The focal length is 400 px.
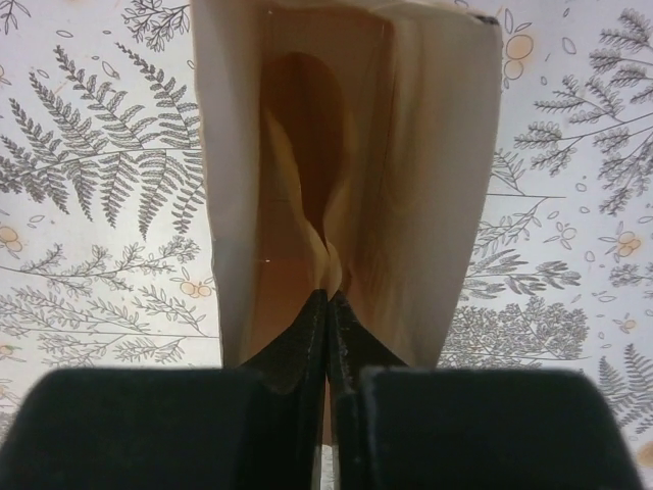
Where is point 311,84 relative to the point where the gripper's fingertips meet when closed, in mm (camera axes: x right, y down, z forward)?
(-7, -98, 41)

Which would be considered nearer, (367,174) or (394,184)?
(394,184)

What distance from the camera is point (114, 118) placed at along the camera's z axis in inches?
7.92

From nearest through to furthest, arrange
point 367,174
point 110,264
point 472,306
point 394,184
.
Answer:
point 394,184
point 367,174
point 110,264
point 472,306

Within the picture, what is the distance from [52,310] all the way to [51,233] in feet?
0.190

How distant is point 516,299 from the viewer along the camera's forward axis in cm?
26.2

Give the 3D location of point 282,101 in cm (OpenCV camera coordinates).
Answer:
(-2.3, -7.1, 19.0)

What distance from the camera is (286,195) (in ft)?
0.713

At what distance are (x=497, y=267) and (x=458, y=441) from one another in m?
0.239

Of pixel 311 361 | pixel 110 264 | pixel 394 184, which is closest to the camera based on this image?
pixel 311 361

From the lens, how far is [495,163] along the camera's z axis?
0.715ft

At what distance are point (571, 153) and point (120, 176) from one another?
246mm

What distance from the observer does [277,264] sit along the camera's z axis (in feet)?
0.776

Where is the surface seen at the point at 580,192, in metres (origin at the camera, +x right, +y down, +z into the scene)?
(0.143, -0.033, 0.227)

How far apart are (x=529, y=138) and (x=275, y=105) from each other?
0.134 m

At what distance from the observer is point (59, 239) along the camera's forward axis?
0.232 meters

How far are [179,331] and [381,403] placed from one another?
0.852 feet

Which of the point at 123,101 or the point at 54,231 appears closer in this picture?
the point at 123,101

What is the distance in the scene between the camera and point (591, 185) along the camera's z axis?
0.225 meters

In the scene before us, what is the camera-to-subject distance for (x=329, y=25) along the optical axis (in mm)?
182

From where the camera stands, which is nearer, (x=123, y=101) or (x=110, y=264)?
(x=123, y=101)

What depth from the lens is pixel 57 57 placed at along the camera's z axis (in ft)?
0.615

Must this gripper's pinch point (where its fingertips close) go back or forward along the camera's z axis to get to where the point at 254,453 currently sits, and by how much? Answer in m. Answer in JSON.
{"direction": "back", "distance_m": 0.115}

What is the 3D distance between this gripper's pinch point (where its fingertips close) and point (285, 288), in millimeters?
83

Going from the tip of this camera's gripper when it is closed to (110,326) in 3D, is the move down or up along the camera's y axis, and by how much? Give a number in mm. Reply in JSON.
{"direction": "down", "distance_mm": 31}

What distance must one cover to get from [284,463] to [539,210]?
0.228 meters

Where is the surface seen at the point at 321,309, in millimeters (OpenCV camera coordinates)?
(-3, 18, 120)
